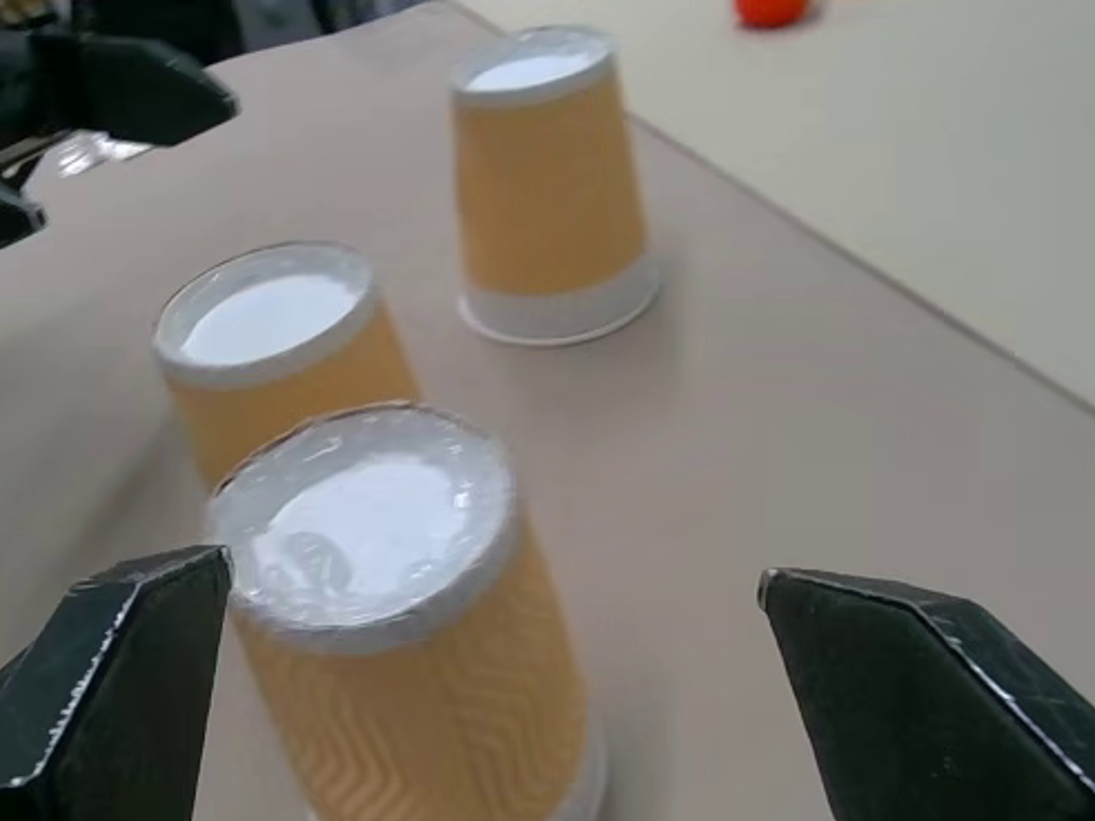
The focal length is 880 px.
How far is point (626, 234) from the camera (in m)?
0.31
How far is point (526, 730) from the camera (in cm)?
16.1
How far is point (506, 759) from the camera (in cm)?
16.0
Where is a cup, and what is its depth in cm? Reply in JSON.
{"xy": [403, 632], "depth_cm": 13.6}
